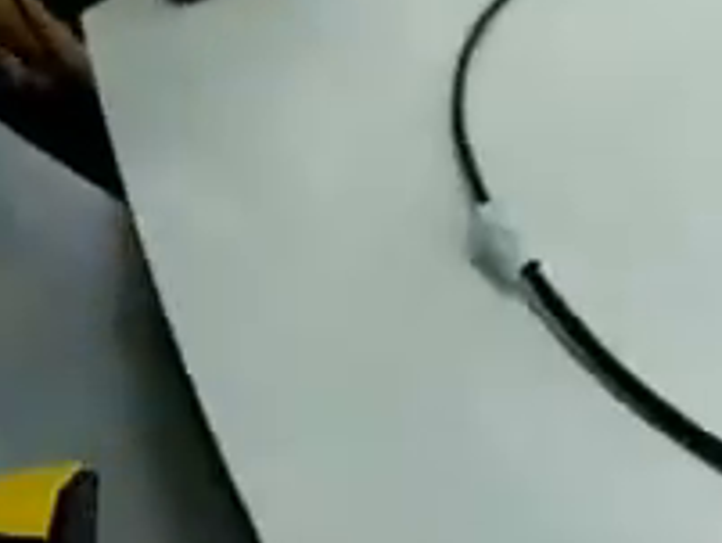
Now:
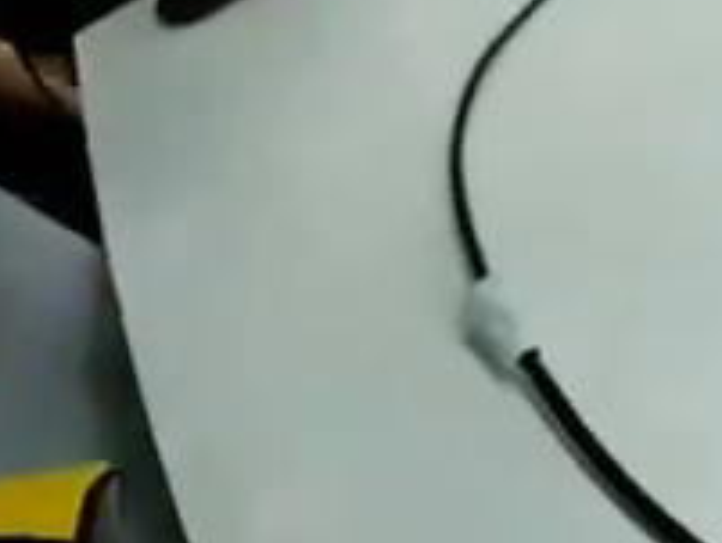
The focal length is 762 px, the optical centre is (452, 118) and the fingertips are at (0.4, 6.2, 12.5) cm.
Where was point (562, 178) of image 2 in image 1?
[556, 133]
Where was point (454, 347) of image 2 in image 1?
[464, 270]
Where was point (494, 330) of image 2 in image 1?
[498, 246]
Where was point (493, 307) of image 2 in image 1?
[496, 226]
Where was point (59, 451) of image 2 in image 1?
[82, 414]
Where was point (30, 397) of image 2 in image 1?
[65, 353]
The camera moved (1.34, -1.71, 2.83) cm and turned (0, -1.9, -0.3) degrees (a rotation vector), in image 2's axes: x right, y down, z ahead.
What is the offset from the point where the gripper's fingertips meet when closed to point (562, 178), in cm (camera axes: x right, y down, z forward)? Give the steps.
Same point in image 1: (556, 133)
Lens distortion: small
With the camera's turn undone = (556, 133) rotated by (0, 1.9, 0.3) degrees = (582, 134)
Parallax in y = 134 - 178 = -44 px
Pixels from centre = 134 - 118 = 16 px
Depth = (focal length · move down - pixels from centre · move ahead) / parallax = (762 · (-1.71) - 16 · 2.83) / (-44) = (-1303.02 - 45.28) / (-44) = -1348.3 / (-44) = 30.6 cm
Right of the camera = (x - centre x) · depth / focal length = (562 - 452) · 30.6 / 762 = 4.4 cm
Down from the camera = (y - centre y) · depth / focal length = (178 - 118) · 30.6 / 762 = 2.4 cm
From the fingertips = (right, down, depth) - fingertips = (4.4, 2.4, 30.6) - (0.4, 6.2, 12.5) = (4.0, -3.8, 18.1) cm
Between the fingers? no
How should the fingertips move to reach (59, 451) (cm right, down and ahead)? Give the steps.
Same point in image 1: (82, 414)
Lens distortion: too large to triangulate
Depth ≈ 24.9 cm
Right of the camera ≈ -15.4 cm
Down from the camera ≈ 13.0 cm
From the fingertips = (right, down, depth) - fingertips = (-15.4, 13.0, 24.9) - (0.4, 6.2, 12.5) = (-15.8, 6.8, 12.4) cm
Between the fingers? no
